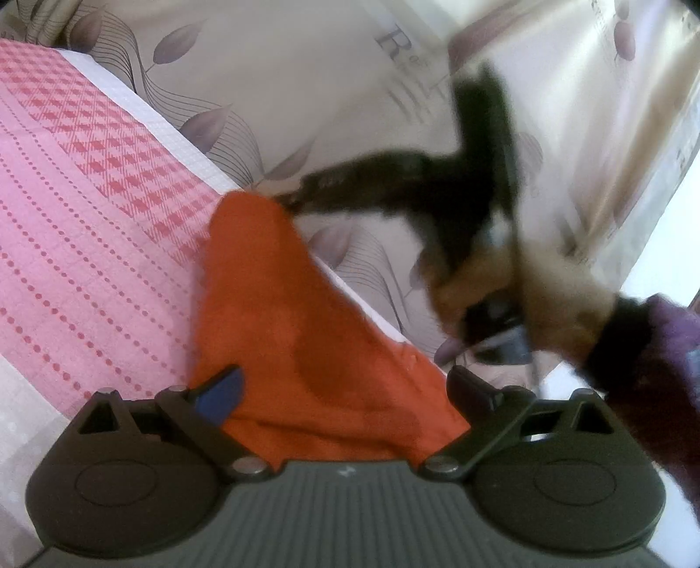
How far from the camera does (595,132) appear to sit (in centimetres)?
37.9

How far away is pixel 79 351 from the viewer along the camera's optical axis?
99mm

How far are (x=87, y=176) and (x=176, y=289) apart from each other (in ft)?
0.374

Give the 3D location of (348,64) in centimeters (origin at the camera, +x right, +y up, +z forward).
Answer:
(-0.1, 28.8, 33.5)

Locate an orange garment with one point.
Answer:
[302, 332]

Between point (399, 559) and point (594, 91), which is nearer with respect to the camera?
point (399, 559)

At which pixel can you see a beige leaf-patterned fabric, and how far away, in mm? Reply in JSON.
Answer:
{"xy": [333, 88], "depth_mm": 349}

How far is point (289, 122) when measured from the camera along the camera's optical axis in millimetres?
367

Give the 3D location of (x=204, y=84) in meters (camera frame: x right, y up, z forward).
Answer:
(-0.190, 0.277, 0.336)

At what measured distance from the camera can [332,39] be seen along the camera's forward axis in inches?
12.52

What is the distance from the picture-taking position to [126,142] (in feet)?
0.768

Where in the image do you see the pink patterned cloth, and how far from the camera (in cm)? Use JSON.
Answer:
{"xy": [88, 219], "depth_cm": 14.6}

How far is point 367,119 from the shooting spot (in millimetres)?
369

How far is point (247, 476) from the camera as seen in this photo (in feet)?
0.188

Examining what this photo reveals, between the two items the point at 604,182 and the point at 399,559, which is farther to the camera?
the point at 604,182

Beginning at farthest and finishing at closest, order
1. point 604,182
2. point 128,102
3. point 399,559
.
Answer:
1. point 604,182
2. point 128,102
3. point 399,559

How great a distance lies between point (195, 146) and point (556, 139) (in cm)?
52.5

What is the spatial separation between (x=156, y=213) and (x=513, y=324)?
0.266 metres

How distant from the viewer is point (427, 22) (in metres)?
0.304

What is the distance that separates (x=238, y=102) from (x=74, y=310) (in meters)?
0.353
